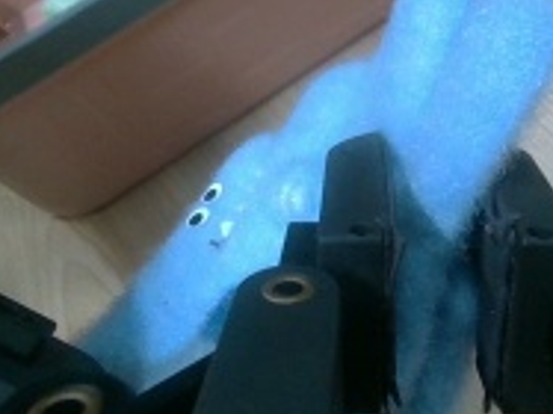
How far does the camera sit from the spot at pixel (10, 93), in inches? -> About 8.7 in.
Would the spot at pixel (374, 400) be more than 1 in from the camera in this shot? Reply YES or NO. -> YES.
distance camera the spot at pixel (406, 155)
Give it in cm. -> About 9.4 cm.
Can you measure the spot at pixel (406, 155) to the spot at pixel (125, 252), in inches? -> About 7.6 in.
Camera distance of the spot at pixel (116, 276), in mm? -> About 264 mm.
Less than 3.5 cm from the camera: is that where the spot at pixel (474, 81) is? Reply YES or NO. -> NO.
